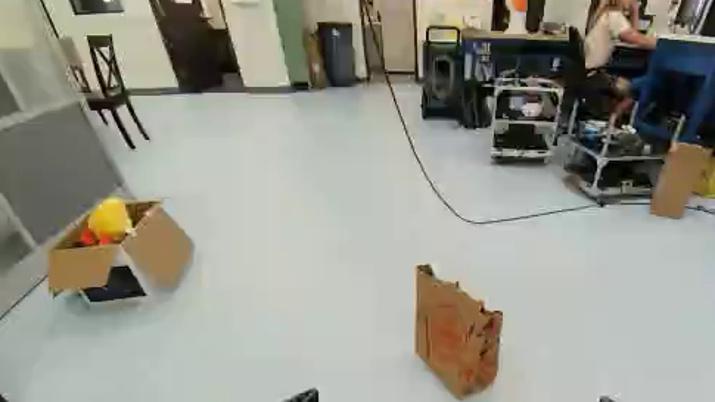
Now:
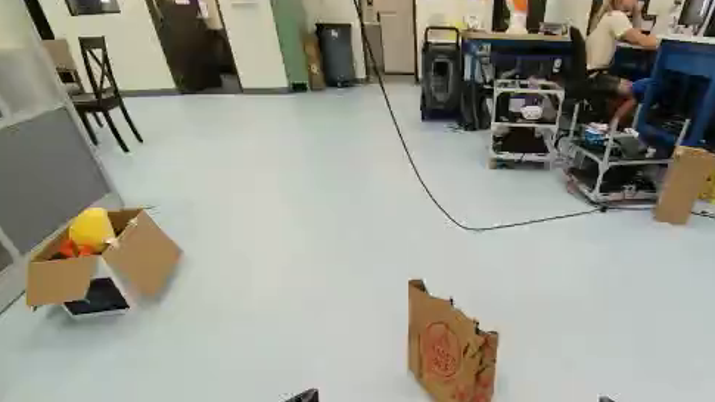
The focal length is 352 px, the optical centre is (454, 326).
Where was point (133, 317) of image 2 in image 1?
[149, 304]
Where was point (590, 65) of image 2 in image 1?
[588, 64]
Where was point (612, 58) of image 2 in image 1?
[610, 57]
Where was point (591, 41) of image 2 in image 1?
[590, 41]
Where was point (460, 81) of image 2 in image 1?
[461, 80]
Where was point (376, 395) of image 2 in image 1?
[386, 375]
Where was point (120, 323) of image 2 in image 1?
[137, 310]
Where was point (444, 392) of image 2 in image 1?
[451, 372]
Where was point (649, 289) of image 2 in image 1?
[645, 279]
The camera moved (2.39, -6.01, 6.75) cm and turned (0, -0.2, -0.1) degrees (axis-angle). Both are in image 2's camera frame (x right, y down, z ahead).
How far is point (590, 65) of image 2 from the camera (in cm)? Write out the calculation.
Match in image 1: (588, 64)
Lens distortion: small
Without the rotation = (588, 64) rotated by (0, 0.2, 0.1) degrees = (590, 64)
Shift in y = 64 - 65 = -1 px, too small to triangulate
Estimated depth ≈ 344.8 cm
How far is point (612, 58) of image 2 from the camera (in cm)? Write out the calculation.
Match in image 1: (610, 57)
Lens distortion: small
Without the rotation = (610, 57) rotated by (0, 0.2, 0.1) degrees = (612, 57)
Shift in y = 57 - 58 = -1 px, too small to triangulate
Estimated depth ≈ 339.2 cm
